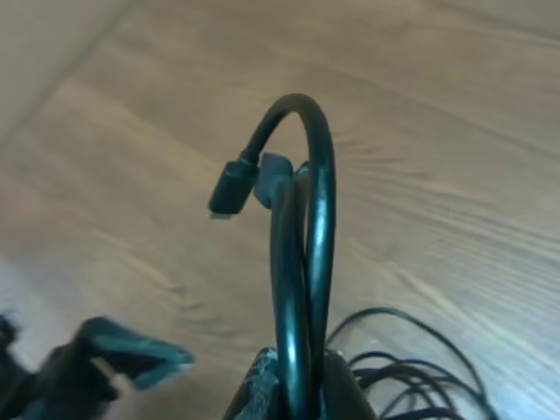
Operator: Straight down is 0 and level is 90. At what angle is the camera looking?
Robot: 32 deg
